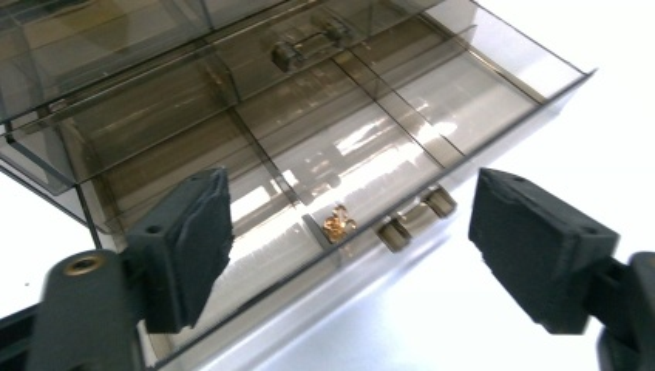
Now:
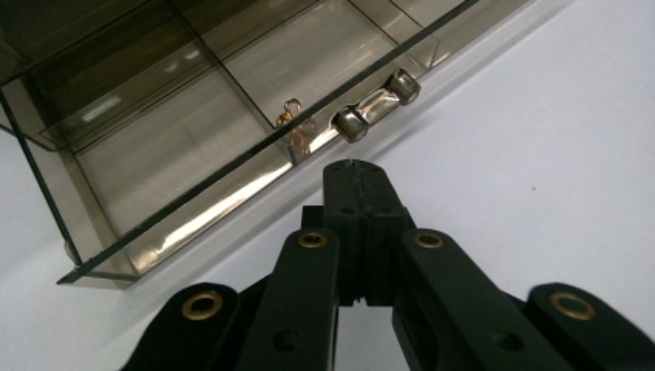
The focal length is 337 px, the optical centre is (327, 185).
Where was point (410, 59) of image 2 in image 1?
[448, 179]
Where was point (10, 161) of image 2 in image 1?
[64, 240]
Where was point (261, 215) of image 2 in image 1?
[306, 314]
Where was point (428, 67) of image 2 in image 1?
[460, 181]
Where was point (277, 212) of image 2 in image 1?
[321, 312]
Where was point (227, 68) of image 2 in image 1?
[276, 165]
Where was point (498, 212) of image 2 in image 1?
[529, 326]
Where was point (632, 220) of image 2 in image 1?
out of view
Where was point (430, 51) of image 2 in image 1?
[465, 171]
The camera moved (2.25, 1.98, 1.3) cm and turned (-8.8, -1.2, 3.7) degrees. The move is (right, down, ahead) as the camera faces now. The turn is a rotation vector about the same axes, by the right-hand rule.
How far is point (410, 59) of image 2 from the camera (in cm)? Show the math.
Match in image 1: (448, 179)
Lens distortion: small
Corrected for the turn = (448, 179) rotated by (8.8, 1.2, -3.7) degrees = (456, 118)
Shift in y = 118 - 59 = 59 px
Pixels from centre = 118 - 185 = -67 px
Depth = (focal length · move down - pixels from centre · move ahead) / shift = (337 · 1.98 - (-67) · 1.3) / 59 = (667.26 - (-87.1)) / 59 = 754.36 / 59 = 12.8 cm
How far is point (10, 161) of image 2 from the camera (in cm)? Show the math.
Match in image 1: (64, 240)
Lens distortion: small
Corrected for the turn = (64, 240) rotated by (8.8, 1.2, -3.7) degrees = (82, 203)
Shift in x = 82 - 10 = 72 px
Pixels from centre = 82 - 327 = -245 px
Depth = (focal length · move right - pixels from centre · move ahead) / shift = (337 · 2.25 - (-245) · 1.3) / 72 = (758.25 - (-318.5)) / 72 = 1076.75 / 72 = 15.0 cm
